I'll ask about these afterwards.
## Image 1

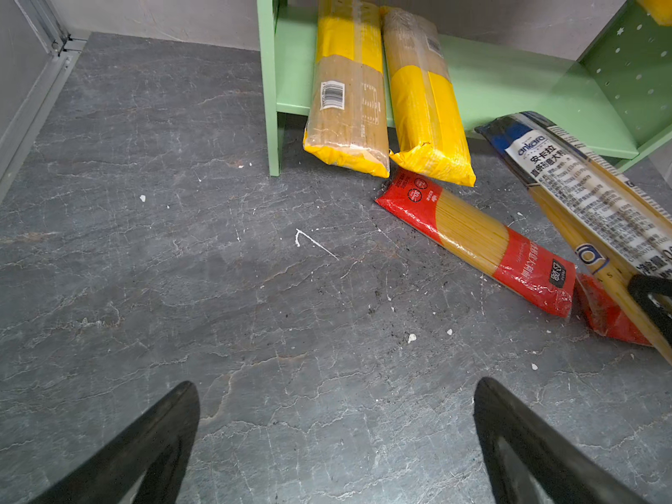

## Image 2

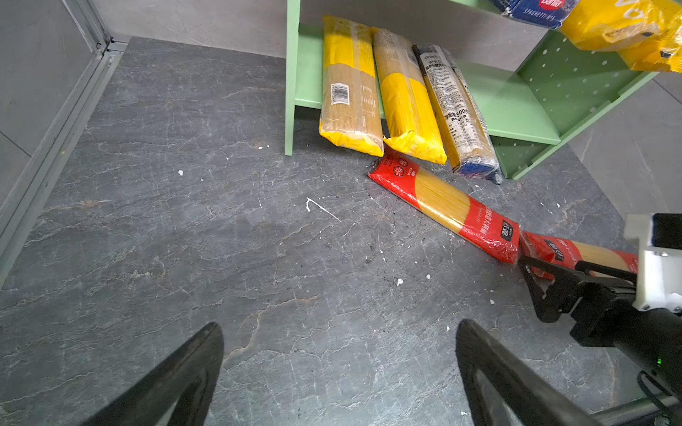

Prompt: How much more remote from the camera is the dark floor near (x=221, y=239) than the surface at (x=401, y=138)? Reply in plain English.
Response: Roughly 1.8 inches farther from the camera.

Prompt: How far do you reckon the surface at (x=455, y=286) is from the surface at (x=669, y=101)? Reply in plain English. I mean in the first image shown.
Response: Somewhere around 13.6 inches.

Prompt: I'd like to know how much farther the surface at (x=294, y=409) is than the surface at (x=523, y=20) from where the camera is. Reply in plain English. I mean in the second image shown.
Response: 2.0 inches farther.

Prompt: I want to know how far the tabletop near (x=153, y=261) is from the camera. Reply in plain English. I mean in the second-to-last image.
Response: About 13.2 inches from the camera.

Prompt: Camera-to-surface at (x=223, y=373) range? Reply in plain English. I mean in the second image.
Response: Around 10.7 inches.

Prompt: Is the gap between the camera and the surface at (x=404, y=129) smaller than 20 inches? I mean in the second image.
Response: yes

